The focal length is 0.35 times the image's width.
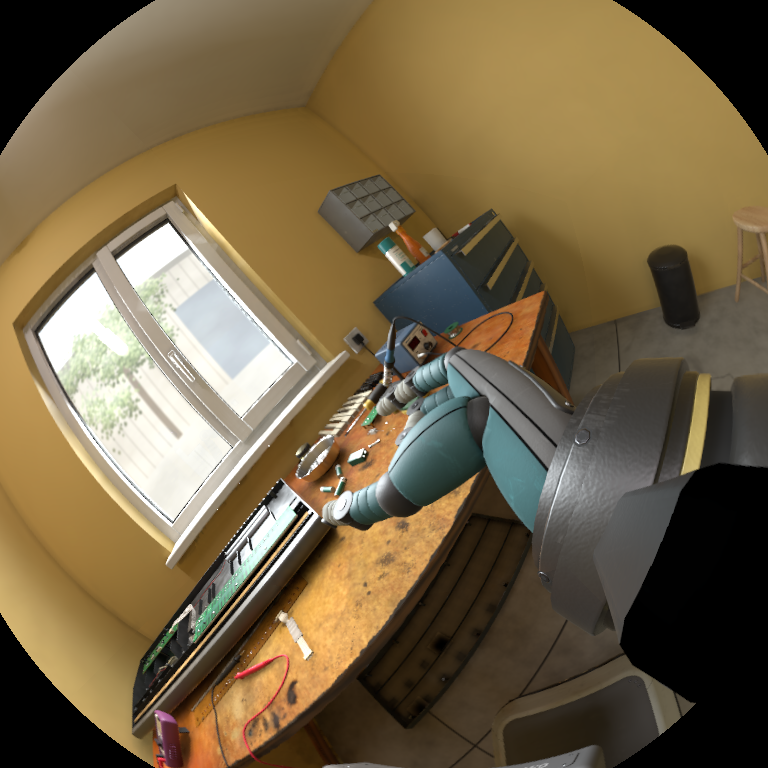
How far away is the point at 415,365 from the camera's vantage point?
73.7 centimetres

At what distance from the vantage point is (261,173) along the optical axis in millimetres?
962

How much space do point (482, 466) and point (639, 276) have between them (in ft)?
5.79

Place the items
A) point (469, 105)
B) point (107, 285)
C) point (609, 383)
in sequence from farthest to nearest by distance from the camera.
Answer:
point (469, 105) → point (107, 285) → point (609, 383)

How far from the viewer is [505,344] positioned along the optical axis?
1.642 ft

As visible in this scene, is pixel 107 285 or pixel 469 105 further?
pixel 469 105

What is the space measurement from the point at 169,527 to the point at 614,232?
7.937ft

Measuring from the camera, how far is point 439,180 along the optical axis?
1.29 meters

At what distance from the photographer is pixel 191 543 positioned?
601mm

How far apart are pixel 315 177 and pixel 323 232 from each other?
41.6 cm

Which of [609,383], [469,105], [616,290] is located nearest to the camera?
[609,383]

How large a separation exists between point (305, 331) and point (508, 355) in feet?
2.63

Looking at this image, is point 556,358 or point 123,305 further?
point 556,358

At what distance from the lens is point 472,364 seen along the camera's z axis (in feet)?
0.31

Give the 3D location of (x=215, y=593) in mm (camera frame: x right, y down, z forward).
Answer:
(-410, 509, 422)

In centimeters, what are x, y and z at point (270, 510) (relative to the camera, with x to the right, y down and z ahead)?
(-29.7, 33.1, 60.9)

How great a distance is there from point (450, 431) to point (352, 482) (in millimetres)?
489

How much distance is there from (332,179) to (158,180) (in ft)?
3.07

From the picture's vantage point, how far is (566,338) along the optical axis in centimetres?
129.8

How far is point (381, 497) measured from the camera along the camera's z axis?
8.7 cm

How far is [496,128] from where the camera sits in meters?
0.86

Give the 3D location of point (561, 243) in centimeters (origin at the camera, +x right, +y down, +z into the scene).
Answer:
(100.8, -79.8, 115.2)

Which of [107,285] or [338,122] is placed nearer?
[107,285]
